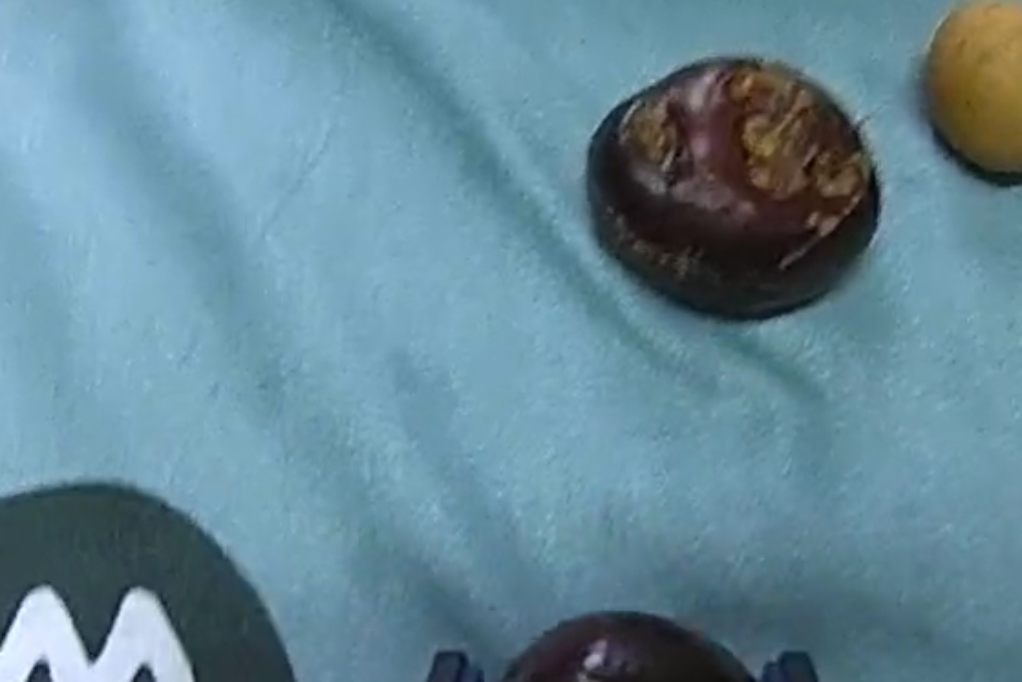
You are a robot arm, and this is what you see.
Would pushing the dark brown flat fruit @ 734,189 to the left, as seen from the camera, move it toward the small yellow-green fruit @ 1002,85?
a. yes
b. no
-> b.
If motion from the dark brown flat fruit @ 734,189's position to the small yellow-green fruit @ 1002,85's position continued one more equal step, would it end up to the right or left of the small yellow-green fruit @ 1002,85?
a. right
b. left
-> a.
